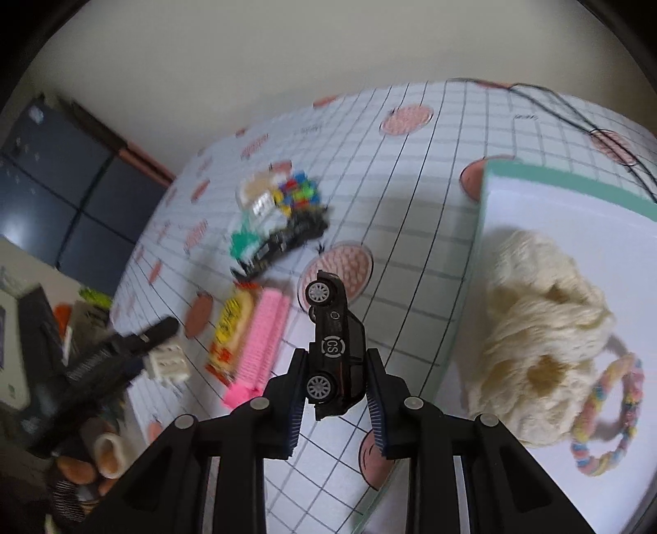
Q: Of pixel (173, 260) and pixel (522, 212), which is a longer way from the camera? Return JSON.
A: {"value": "pixel (173, 260)"}
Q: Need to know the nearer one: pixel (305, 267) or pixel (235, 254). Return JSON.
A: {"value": "pixel (305, 267)"}
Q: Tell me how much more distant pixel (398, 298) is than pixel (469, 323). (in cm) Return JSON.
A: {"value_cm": 3.5}
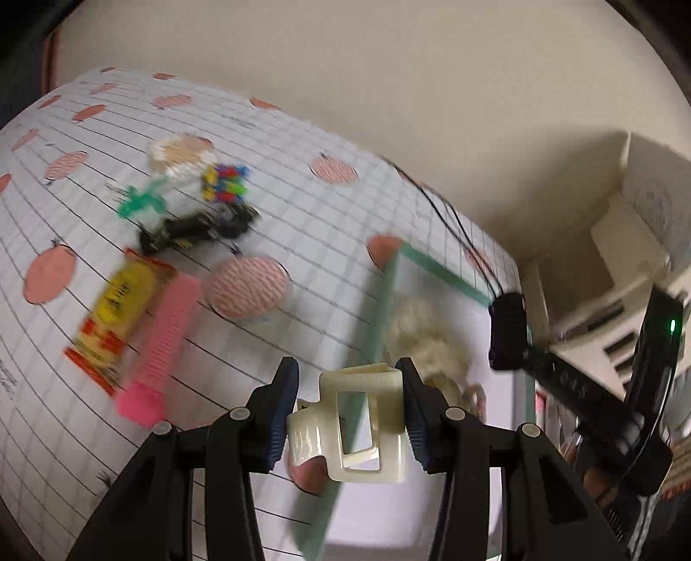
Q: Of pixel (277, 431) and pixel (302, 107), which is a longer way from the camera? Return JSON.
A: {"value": "pixel (302, 107)"}
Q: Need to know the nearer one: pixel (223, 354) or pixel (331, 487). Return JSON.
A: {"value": "pixel (331, 487)"}
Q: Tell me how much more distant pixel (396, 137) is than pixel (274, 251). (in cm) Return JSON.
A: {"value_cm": 17.2}
